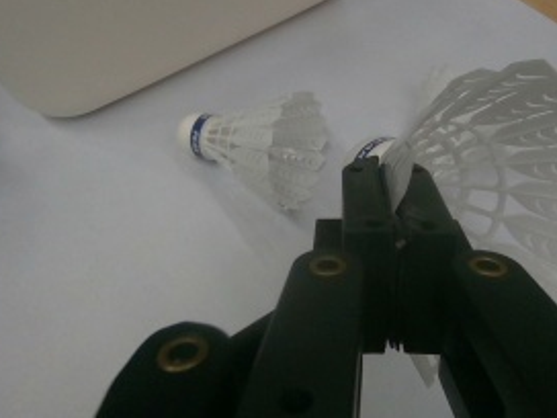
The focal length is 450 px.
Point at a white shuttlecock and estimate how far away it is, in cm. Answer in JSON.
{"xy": [263, 140], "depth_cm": 20.9}
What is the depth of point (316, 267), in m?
0.074
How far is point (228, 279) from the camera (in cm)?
22.5
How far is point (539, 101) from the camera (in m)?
0.130
